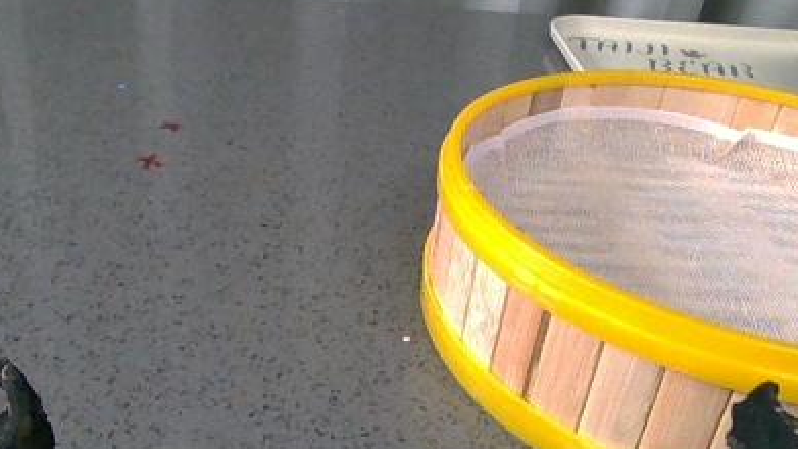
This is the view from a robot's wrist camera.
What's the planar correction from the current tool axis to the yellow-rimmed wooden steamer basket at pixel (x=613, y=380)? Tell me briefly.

You'd move 7.8 cm to the right and 7.9 cm down.

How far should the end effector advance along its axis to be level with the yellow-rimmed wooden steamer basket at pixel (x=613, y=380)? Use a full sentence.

Projected onto the approach axis, the distance from the fingertips to the yellow-rimmed wooden steamer basket at pixel (x=613, y=380) comes to 10.8 cm.

